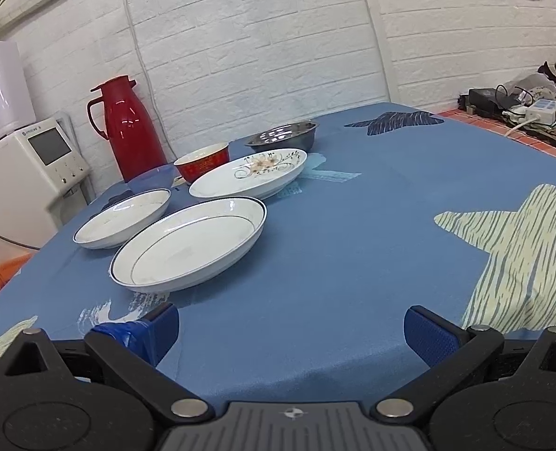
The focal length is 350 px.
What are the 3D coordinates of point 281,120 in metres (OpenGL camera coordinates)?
(0.009, 0.306, -0.990)

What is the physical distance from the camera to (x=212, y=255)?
353 mm

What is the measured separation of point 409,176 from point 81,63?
99.6 centimetres

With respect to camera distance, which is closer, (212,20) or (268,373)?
(268,373)

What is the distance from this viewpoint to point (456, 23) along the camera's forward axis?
34.35 inches

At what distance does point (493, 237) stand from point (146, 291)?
0.303 metres

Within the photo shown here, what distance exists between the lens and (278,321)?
24.7 cm

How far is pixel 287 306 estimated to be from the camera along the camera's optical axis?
0.260m

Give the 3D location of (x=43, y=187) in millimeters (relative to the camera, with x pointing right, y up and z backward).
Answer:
(-624, 97, -776)

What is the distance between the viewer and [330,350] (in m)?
0.207

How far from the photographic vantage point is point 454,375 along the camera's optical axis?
0.064 metres

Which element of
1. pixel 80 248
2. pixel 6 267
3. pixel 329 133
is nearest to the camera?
pixel 80 248

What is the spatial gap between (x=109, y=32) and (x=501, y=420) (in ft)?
3.748

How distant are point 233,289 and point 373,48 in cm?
89.8

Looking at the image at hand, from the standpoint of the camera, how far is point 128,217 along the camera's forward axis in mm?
560

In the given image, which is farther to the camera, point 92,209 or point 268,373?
point 92,209

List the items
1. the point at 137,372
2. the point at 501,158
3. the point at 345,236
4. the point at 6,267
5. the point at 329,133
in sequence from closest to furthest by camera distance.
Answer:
the point at 137,372 → the point at 345,236 → the point at 501,158 → the point at 329,133 → the point at 6,267

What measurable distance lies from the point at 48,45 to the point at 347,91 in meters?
0.967

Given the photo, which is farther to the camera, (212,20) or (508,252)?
(212,20)

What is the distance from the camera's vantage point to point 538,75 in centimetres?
79.9

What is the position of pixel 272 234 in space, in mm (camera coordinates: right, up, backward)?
(-6, -10, -373)

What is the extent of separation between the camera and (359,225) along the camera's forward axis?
337 mm

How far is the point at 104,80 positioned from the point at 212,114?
36.2 cm
